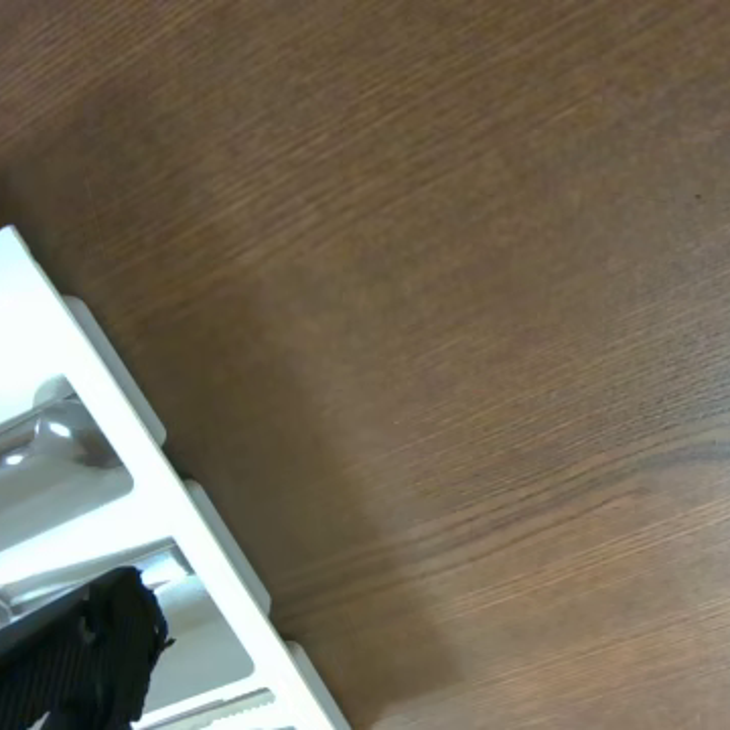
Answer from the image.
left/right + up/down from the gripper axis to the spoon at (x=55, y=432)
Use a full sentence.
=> The in-plane displacement from the gripper axis to the spoon at (x=55, y=432) amounts to 8.6 in to the left and 4.2 in down.
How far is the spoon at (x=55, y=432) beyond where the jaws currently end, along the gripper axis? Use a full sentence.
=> Moving straight along its axis, the tool tip reaches the level of the spoon at (x=55, y=432) after 8.8 in.
